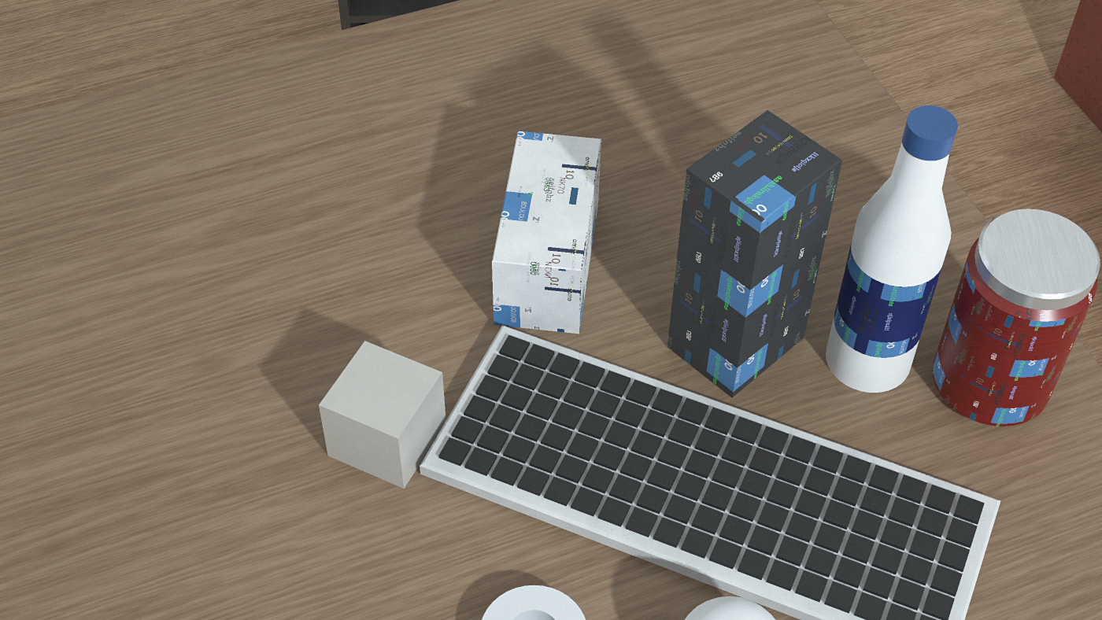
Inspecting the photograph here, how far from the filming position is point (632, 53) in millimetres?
1318

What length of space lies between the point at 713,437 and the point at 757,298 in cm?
10.1

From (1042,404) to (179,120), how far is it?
69.3cm

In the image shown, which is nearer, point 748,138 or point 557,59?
point 748,138

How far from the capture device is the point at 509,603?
3.189 feet

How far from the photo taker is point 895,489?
3.387 ft

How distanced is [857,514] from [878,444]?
7.2cm

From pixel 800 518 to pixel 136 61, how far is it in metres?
1.844

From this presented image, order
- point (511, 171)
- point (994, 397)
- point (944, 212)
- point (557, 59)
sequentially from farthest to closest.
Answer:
1. point (557, 59)
2. point (511, 171)
3. point (994, 397)
4. point (944, 212)

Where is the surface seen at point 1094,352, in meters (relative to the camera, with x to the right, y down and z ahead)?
(0.760, 0.059, 2.210)

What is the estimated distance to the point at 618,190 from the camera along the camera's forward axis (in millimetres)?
1219

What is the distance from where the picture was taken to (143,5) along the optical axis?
104.56 inches

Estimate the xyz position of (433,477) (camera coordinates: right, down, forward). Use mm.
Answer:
(-78, 111, 1047)

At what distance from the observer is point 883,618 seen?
0.973m

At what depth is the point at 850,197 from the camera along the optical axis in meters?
1.216

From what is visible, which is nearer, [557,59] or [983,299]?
[983,299]

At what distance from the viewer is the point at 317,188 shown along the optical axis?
121.7 centimetres
